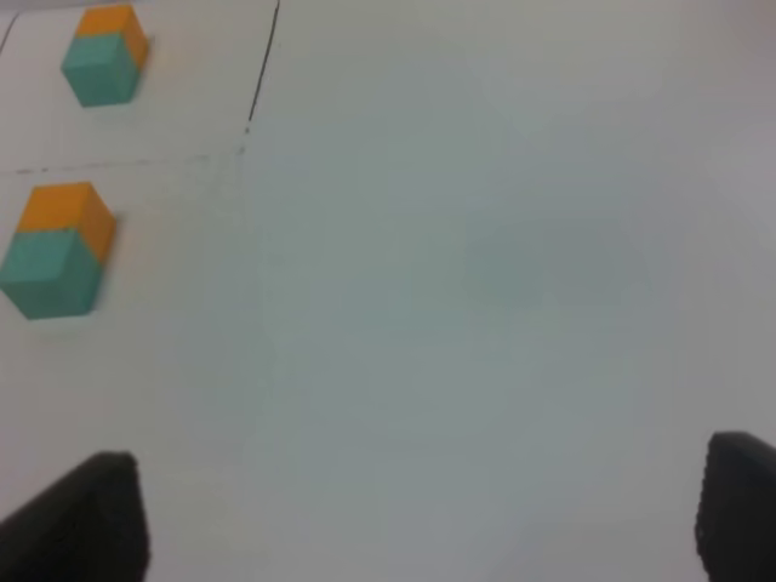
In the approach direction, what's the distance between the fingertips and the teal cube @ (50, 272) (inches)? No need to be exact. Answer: 12
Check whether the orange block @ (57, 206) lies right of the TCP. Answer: no
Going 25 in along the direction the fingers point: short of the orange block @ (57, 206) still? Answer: no
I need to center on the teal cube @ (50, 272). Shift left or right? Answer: left
